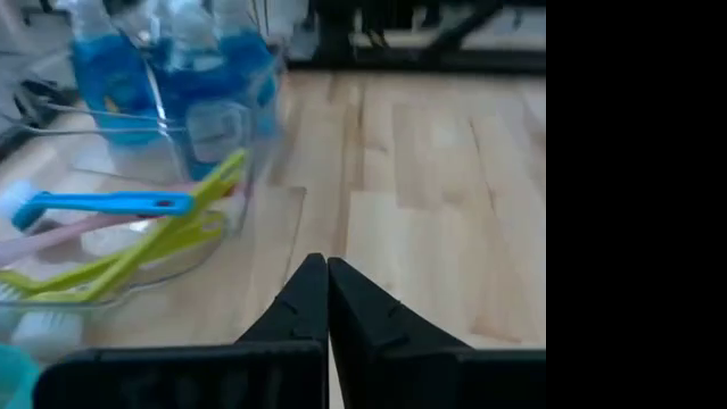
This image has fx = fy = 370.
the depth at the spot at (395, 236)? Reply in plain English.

Looks like 31.6 centimeters.

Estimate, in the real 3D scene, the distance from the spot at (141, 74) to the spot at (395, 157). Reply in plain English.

Straight line: 29.9 centimeters.

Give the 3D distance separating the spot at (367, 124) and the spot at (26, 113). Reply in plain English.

I get 43.7 centimeters.

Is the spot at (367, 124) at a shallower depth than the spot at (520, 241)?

no

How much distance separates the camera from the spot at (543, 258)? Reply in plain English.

28.4 centimeters.

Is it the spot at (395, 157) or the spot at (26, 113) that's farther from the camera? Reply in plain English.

the spot at (26, 113)

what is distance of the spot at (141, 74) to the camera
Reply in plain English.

42.3 centimeters.

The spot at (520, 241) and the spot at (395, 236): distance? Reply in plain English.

They're about 10.5 centimeters apart.

